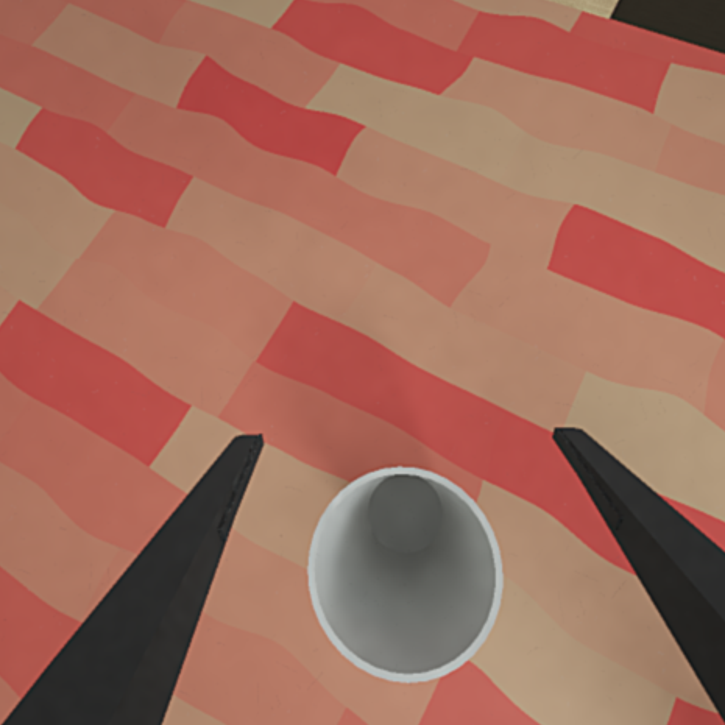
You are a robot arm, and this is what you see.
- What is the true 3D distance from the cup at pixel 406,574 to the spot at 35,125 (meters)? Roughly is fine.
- I get 0.56 meters.
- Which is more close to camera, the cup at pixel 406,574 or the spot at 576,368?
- Pretty sure it's the cup at pixel 406,574.
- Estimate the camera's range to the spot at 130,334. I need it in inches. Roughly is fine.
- It's roughly 12 inches from the lens.
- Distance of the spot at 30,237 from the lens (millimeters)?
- 349 millimeters or so.
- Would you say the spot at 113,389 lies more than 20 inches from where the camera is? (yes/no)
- no
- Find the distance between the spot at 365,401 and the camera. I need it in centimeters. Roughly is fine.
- Roughly 28 centimeters from the viewpoint.
